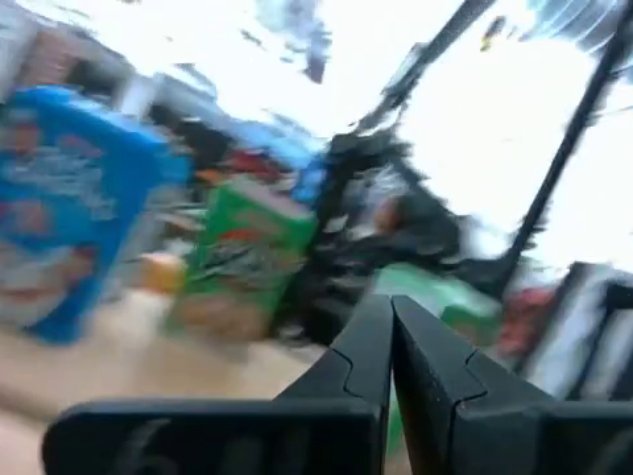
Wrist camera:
Input: Left or right: in which direction does the blue cereal box at (x=82, y=169) need to move to be horizontally centred, with the camera kept still?
Output: right
Input: Which way along the image's horizontal axis does the green box at (x=245, y=257) need to go to meet the blue cereal box at (x=82, y=169)? Reply with left or right.
Output: left
Input: Moving forward 6 cm, would the gripper's fingertips stop short of the blue cereal box at (x=82, y=169)?
Output: yep
Input: To get to the blue cereal box at (x=82, y=169), what vertical direction in the photo does the green box at (x=245, y=257) need to move in?
Output: up
